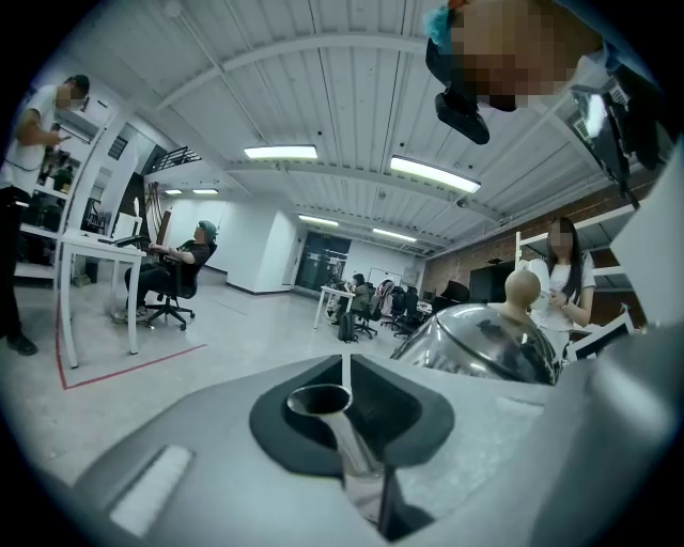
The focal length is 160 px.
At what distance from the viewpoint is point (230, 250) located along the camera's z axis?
3.893m

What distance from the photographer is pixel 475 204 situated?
229.6 cm

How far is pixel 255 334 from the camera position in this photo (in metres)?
1.806

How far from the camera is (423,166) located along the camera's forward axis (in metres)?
1.584

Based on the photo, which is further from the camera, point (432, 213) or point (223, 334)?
point (432, 213)

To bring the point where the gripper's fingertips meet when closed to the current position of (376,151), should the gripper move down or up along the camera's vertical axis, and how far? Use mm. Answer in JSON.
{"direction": "up", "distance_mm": 1880}

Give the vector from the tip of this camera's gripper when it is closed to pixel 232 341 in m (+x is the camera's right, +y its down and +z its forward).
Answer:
(-1.212, 0.632, 1.344)

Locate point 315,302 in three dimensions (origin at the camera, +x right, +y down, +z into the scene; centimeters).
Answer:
(-96.9, 84.2, 516.4)

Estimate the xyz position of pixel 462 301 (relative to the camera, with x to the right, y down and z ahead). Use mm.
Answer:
(1165, 248, 1412)

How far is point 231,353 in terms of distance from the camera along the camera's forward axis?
1.252 m

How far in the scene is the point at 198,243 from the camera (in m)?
1.353

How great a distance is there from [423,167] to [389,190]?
4.475 feet

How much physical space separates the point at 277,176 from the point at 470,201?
396.9cm

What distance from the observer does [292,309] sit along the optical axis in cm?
359.8

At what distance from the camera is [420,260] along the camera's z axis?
476.0 centimetres

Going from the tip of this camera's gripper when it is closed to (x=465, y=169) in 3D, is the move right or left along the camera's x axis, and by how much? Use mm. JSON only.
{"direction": "right", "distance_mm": 1676}

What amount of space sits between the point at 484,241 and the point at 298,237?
4978 millimetres

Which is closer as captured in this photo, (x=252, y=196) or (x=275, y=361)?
(x=275, y=361)

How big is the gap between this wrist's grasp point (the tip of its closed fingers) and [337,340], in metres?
2.525

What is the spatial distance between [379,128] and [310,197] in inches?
106.92

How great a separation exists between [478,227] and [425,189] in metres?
1.827

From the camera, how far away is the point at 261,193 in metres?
3.921

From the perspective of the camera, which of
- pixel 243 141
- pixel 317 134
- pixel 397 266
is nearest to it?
pixel 317 134

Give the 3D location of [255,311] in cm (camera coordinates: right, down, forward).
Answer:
(-161.0, 61.9, 266.2)

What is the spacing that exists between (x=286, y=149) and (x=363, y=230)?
10.389ft

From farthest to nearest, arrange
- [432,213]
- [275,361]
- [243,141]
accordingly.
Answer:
[432,213], [243,141], [275,361]

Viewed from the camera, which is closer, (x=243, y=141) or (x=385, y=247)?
(x=243, y=141)
